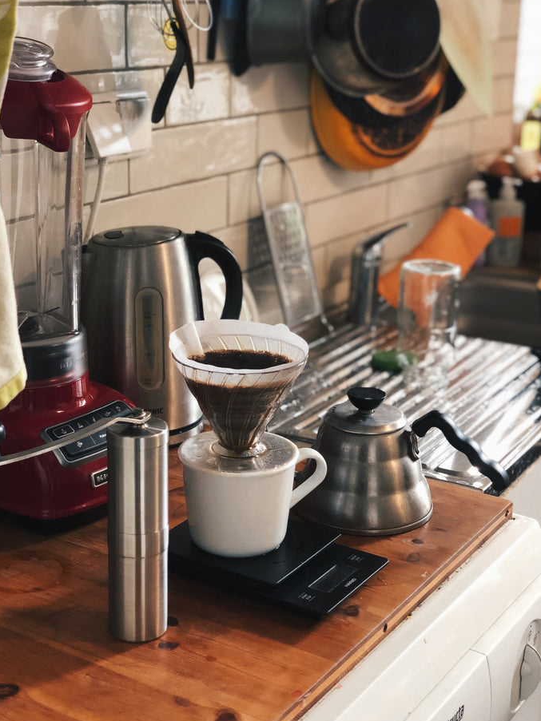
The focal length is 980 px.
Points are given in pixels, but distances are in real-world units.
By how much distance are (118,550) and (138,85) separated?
2.77ft

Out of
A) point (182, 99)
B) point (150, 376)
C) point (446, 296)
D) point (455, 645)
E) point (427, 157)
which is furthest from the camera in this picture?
point (427, 157)

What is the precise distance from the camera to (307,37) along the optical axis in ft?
5.36

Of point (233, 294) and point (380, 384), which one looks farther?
point (380, 384)

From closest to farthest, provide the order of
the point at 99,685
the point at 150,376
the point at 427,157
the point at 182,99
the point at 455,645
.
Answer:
the point at 99,685, the point at 455,645, the point at 150,376, the point at 182,99, the point at 427,157

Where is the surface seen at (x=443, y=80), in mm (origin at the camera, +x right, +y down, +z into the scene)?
(371, -600, 2092)

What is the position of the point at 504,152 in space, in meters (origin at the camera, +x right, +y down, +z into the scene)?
(0.66, -0.58, 2.74)

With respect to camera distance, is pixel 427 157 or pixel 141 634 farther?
pixel 427 157

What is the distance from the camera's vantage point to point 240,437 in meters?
0.96

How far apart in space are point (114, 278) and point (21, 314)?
0.12 meters

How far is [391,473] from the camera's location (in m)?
1.11

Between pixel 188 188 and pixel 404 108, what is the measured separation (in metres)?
0.59

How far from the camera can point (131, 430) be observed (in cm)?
84

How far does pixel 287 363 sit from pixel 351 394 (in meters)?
0.22

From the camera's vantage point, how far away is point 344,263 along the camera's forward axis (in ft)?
7.03

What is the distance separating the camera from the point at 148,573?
34.6 inches

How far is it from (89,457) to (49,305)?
242 millimetres

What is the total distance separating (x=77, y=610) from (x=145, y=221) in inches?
30.1

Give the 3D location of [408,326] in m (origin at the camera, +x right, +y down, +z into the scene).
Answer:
(0.27, -0.07, 1.89)

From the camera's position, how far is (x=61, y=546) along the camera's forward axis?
3.55 ft

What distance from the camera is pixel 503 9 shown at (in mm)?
2595

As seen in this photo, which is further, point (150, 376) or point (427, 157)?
point (427, 157)

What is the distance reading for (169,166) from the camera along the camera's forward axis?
5.18ft
